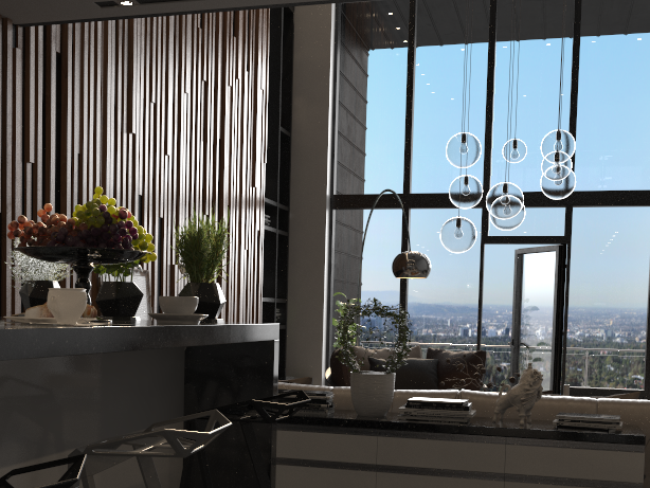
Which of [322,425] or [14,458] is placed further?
[322,425]

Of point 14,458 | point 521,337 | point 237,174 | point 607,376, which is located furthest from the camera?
point 521,337

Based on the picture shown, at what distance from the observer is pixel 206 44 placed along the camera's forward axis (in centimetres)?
762

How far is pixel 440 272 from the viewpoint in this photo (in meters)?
10.4

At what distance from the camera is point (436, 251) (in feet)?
34.1

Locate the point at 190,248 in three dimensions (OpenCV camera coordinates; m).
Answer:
(-0.39, 0.01, 2.70)

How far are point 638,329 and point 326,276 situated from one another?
11.0ft

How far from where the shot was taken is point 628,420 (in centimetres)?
435

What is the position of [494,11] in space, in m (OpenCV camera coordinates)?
(1.78, -2.42, 10.35)

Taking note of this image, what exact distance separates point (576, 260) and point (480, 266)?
99cm

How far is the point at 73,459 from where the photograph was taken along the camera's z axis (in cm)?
129

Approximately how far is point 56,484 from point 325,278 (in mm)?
9298

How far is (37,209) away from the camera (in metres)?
5.04

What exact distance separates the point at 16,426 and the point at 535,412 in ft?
10.00

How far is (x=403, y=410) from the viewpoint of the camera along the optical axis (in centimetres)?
428

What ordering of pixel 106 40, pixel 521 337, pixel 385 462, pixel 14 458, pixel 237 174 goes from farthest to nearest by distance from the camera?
pixel 521 337 > pixel 237 174 > pixel 106 40 > pixel 385 462 > pixel 14 458

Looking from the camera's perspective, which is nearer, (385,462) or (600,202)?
(385,462)

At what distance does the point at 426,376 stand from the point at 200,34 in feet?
11.6

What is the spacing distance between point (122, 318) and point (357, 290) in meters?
7.85

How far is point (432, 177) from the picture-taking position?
10.5 meters

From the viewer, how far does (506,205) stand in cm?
610

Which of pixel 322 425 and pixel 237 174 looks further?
pixel 237 174

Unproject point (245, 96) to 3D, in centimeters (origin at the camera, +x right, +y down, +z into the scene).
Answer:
(-72, -129, 847)
